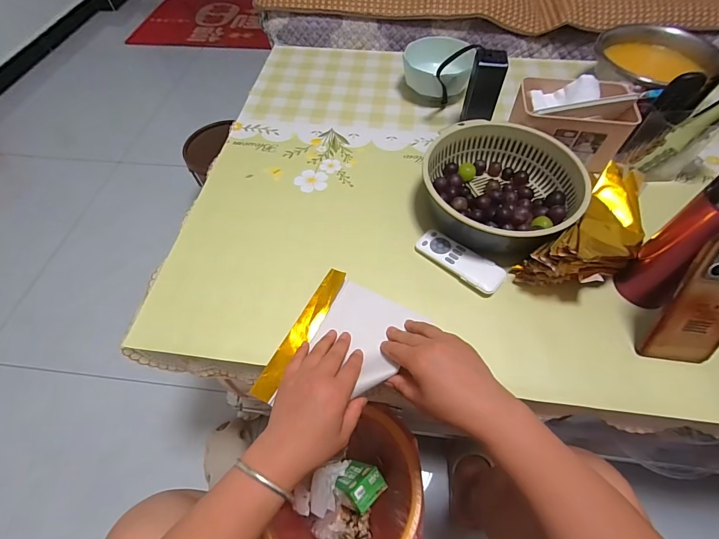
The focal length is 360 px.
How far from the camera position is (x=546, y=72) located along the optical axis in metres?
0.80

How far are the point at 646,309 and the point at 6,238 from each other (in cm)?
211.6

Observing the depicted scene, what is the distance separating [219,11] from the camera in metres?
2.19

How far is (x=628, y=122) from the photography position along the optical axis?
54.2 centimetres

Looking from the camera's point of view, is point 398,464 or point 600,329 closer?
point 600,329

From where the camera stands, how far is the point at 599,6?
3.682ft

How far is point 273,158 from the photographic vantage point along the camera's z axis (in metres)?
0.65

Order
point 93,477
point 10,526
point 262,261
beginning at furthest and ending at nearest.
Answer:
point 93,477 > point 10,526 > point 262,261

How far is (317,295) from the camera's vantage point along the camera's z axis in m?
0.48

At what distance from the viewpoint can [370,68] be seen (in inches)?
31.59

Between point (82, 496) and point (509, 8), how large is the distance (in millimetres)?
1881

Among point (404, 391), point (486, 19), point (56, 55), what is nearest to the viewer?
point (404, 391)

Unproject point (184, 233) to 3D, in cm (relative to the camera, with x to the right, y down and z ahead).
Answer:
(-26.7, -5.5, 55.0)

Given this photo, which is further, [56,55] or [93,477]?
[56,55]

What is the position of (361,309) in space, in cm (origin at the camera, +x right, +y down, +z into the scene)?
(0.3, 5.3, 47.8)

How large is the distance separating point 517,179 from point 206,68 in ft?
6.74

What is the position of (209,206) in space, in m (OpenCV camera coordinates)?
(-0.240, -0.101, 0.578)

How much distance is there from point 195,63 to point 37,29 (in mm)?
867

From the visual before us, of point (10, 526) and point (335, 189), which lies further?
point (10, 526)

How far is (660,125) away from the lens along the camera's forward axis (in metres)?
0.55

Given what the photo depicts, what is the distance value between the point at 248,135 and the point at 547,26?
1014 millimetres

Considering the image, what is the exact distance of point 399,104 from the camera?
28.86 inches

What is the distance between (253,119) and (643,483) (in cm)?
120.0
